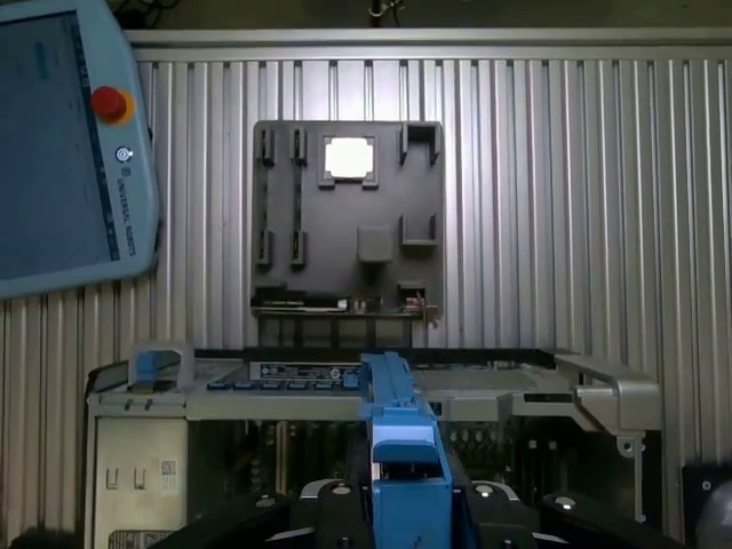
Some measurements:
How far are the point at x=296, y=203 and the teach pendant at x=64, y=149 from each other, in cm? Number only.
24.3
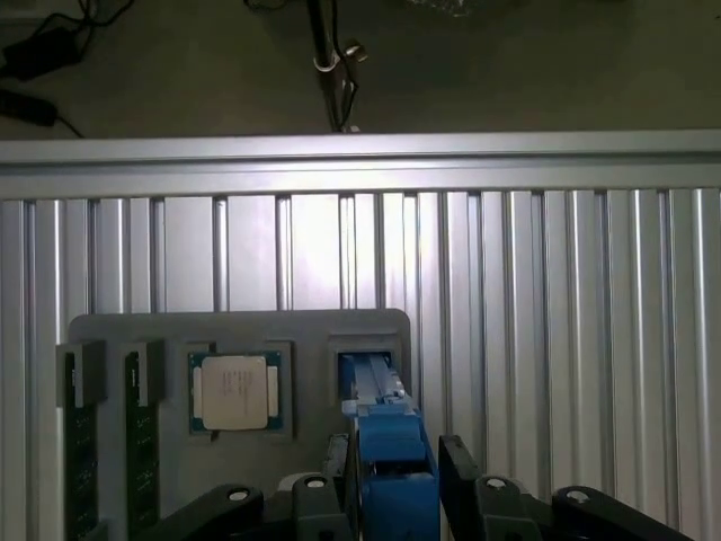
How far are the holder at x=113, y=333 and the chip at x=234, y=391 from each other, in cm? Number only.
8.3
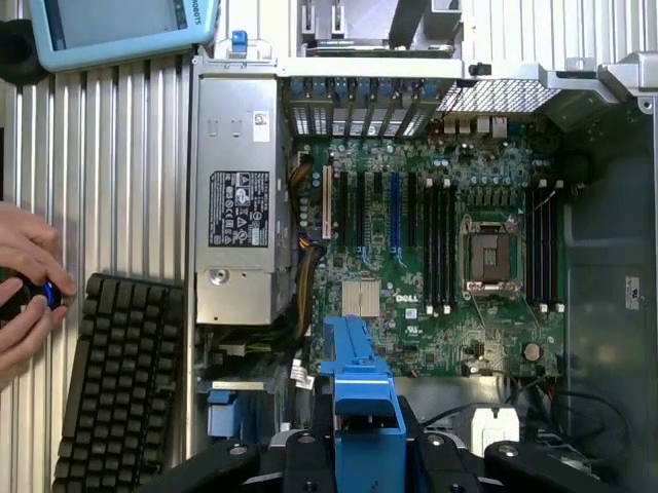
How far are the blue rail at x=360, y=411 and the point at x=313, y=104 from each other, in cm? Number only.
34.0
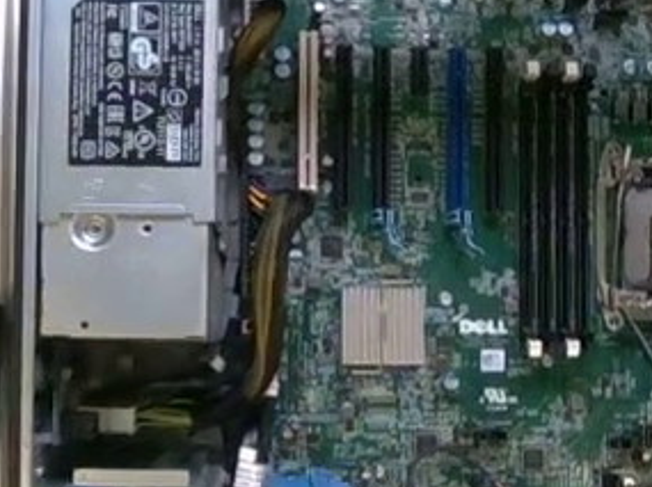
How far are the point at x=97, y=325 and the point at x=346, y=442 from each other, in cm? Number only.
19.2
